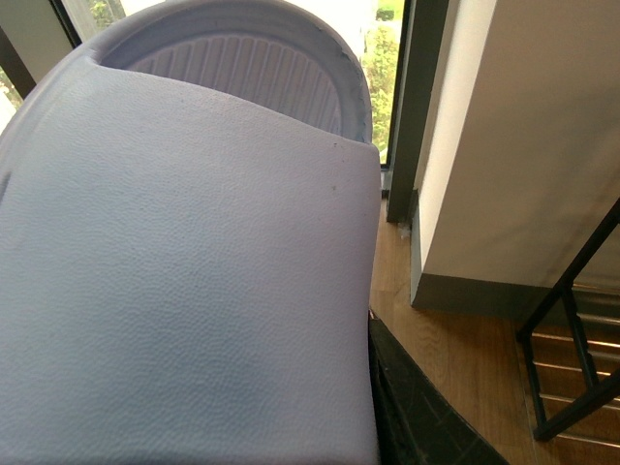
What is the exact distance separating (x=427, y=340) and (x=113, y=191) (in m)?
0.719

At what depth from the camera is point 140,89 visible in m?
0.072

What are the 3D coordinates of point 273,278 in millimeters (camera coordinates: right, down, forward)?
(-6, 7, 65)

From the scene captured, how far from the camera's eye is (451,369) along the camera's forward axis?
0.671m

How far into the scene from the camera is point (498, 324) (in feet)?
2.377

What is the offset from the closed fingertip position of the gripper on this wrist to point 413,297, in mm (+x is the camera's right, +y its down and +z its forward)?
(193, 96, 653)

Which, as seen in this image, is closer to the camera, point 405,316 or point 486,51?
point 486,51

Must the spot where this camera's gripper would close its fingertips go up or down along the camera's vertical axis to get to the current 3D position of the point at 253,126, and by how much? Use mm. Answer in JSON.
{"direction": "up", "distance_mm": 42}

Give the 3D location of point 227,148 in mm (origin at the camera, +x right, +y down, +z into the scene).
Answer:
(-15, -16, 69)

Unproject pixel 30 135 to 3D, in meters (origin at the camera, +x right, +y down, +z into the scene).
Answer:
(-0.050, -0.018, 0.069)

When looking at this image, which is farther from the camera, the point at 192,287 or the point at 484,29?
the point at 484,29

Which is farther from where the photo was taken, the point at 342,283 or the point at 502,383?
the point at 502,383

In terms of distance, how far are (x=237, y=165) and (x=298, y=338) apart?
3.2cm

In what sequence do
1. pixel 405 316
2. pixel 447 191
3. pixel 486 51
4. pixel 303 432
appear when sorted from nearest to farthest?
pixel 303 432
pixel 486 51
pixel 447 191
pixel 405 316

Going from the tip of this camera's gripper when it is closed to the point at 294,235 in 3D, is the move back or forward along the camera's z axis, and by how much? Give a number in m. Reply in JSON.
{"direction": "back", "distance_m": 0.033}

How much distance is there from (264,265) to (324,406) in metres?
0.025

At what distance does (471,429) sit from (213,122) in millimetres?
68

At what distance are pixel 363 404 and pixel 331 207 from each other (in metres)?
0.036

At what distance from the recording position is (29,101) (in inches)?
2.88

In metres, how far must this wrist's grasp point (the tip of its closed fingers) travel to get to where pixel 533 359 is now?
0.696

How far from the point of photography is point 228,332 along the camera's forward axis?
0.060 m

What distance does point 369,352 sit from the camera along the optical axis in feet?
0.246

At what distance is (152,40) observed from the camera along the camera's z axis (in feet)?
0.281

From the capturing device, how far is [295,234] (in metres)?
0.069

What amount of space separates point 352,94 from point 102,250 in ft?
0.232

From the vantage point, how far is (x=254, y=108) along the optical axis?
0.242 ft

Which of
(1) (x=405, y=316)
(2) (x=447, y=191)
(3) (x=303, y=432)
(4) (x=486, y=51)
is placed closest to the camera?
(3) (x=303, y=432)
